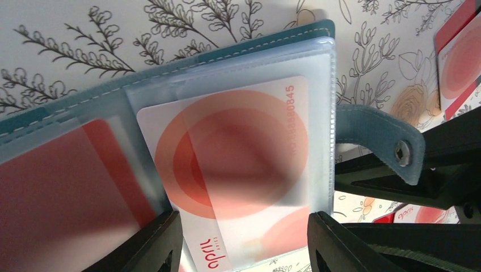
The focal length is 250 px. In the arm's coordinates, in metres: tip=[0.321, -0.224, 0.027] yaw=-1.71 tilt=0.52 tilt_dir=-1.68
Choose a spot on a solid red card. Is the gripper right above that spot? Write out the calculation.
Solid red card: at (62, 187)
Spot straight below the gripper: (240, 216)
Gap right in the image ≈ -0.053 m
Gap up in the image ≈ 0.028 m
Image right, in the arm's axes = (cos(yaw), sin(yaw)) = (cos(-1.71), sin(-1.71)) = (-0.139, -0.990)
Image up, in the arm's axes = (-sin(yaw), cos(yaw)) = (0.990, -0.139)
Move = gap right · image right + gap up · image up = -0.053 · (-0.139, -0.990) + 0.028 · (0.990, -0.139) = (0.035, 0.049) m
Target = tip + move = (0.321, -0.224) + (0.035, 0.049) = (0.356, -0.175) m
Distance to move = √(0.035² + 0.049²) = 0.060 m
Lined up (within 0.02 m)? 0.060 ≥ 0.02, so no
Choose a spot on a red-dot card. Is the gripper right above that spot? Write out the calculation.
Red-dot card: at (227, 164)
Spot straight below the gripper: (240, 216)
Gap right in the image ≈ -0.005 m
Gap up in the image ≈ 0.026 m
Image right, in the arm's axes = (cos(yaw), sin(yaw)) = (cos(-1.71), sin(-1.71)) = (-0.139, -0.990)
Image up, in the arm's axes = (-sin(yaw), cos(yaw)) = (0.990, -0.139)
Move = gap right · image right + gap up · image up = -0.005 · (-0.139, -0.990) + 0.026 · (0.990, -0.139) = (0.026, 0.001) m
Target = tip + move = (0.321, -0.224) + (0.026, 0.001) = (0.347, -0.223) m
Distance to move = √(0.026² + 0.001²) = 0.026 m
Lined up (within 0.02 m)? 0.026 ≥ 0.02, so no
